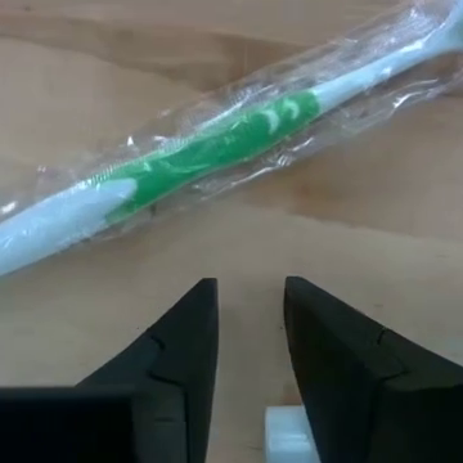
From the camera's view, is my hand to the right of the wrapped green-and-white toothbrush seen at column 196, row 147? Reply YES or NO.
YES
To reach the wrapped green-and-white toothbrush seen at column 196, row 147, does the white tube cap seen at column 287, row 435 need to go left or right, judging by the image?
Left
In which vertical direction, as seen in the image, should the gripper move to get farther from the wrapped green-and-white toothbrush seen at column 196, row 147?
Down
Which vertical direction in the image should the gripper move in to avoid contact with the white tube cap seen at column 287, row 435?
Up
